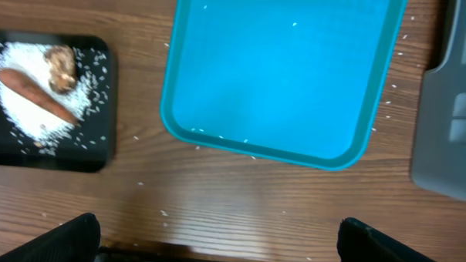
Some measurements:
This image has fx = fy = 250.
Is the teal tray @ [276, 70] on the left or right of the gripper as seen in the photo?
right
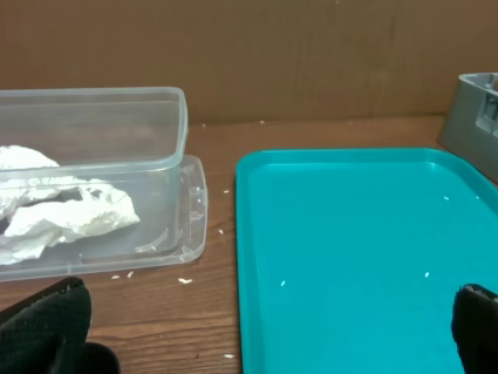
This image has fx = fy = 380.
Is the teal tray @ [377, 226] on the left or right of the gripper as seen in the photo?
right
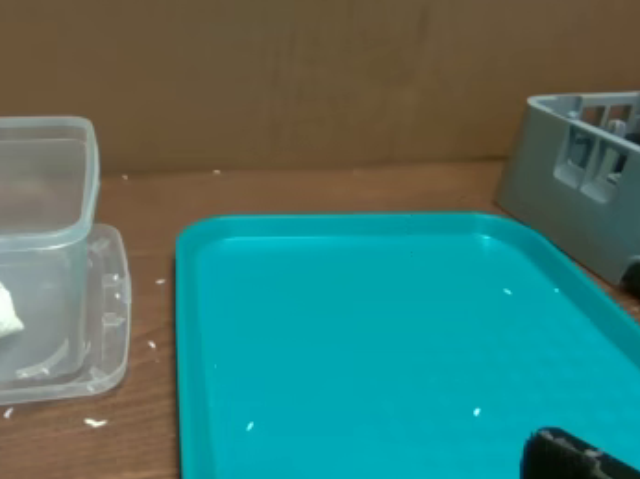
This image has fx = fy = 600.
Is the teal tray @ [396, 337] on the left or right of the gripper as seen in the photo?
right
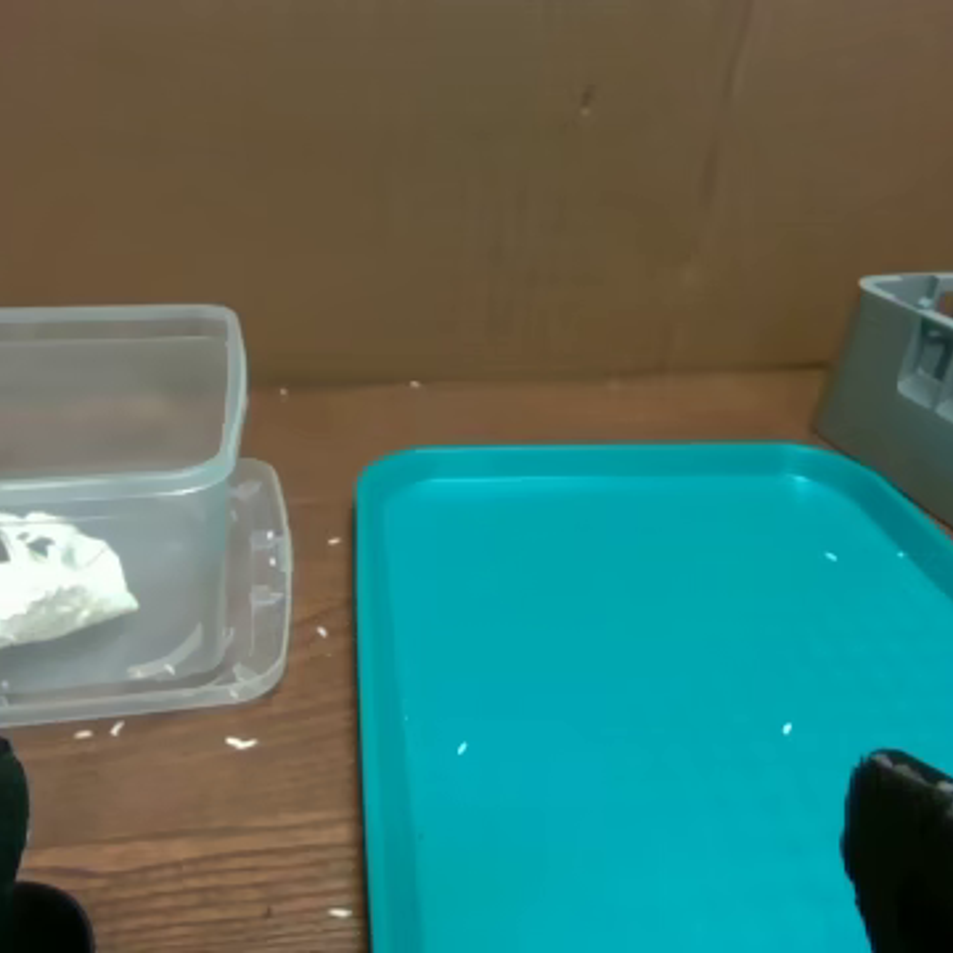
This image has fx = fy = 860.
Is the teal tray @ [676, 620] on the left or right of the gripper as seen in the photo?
right
